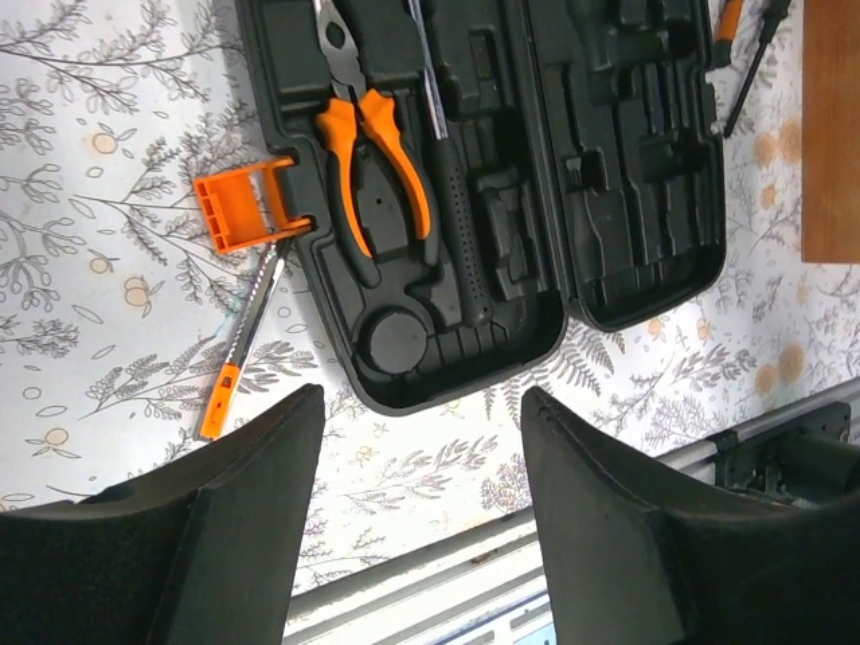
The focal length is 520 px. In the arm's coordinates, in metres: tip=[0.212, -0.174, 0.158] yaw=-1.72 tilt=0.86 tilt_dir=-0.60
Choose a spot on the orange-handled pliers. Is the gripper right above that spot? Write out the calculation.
Orange-handled pliers: pixel (356, 104)
Spot straight below the gripper: (298, 332)
Offset right in the picture: about 0.026 m
Offset up in the picture: about 0.114 m
Picture right, in the arm's axes = (cos(yaw), sin(yaw)) = (cos(-1.72), sin(-1.72)) = (-0.149, -0.989)
Picture up, in the arm's axes = (-sin(yaw), cos(yaw)) = (0.989, -0.149)
Move = offset right * picture right + offset up * picture up = 0.026 * (-0.149, -0.989) + 0.114 * (0.989, -0.149) = (0.109, -0.043) m
Goal = tip + move = (0.212, -0.174) + (0.109, -0.043) = (0.321, -0.217) m
Distance to move = sqrt(0.109^2 + (-0.043)^2) = 0.117 m
Lined up (within 0.02 m)? 0.117 >= 0.02, so no
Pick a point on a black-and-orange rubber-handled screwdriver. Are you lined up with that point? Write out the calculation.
Black-and-orange rubber-handled screwdriver: pixel (730, 20)
Spot straight below the gripper: (298, 332)
Offset right in the picture: about 0.319 m
Offset up in the picture: about 0.216 m
Picture right, in the arm's axes = (cos(yaw), sin(yaw)) = (cos(-1.72), sin(-1.72)) = (-0.149, -0.989)
Picture up, in the arm's axes = (-sin(yaw), cos(yaw)) = (0.989, -0.149)
Move = offset right * picture right + offset up * picture up = 0.319 * (-0.149, -0.989) + 0.216 * (0.989, -0.149) = (0.166, -0.348) m
Goal = tip + move = (0.212, -0.174) + (0.166, -0.348) = (0.378, -0.522) m
Distance to move = sqrt(0.166^2 + (-0.348)^2) = 0.386 m
Lined up (within 0.02 m)? 0.386 >= 0.02, so no
